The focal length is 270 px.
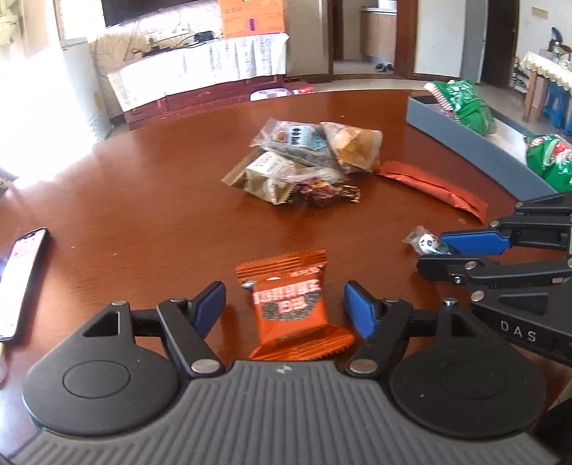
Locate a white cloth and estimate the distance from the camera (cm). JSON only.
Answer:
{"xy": [200, 72], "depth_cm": 153.3}

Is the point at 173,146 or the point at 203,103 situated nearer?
the point at 173,146

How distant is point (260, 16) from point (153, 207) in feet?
5.72

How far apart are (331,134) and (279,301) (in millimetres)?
193

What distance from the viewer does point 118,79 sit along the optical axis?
1.36 meters

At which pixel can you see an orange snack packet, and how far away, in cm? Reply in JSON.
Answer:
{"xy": [289, 308], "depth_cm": 13.6}

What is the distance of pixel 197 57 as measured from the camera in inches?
56.89

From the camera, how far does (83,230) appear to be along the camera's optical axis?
236mm

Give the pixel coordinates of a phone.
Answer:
[21,282]

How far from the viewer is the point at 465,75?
2.55 m

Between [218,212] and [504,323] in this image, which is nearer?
[504,323]

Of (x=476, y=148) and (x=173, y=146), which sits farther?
(x=173, y=146)

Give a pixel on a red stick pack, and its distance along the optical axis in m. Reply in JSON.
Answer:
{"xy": [433, 186], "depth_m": 0.229}

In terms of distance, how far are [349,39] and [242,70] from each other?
2479mm

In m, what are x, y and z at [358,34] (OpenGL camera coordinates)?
(1.053, 2.729, -3.057)

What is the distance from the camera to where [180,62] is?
4.701ft

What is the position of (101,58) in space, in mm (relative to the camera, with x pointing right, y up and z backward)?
(-1515, 1352, -1483)

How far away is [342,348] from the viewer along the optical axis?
0.12 m

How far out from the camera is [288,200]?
0.797 ft

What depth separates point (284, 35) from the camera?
58.04 inches

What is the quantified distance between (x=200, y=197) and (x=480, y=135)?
33.0cm
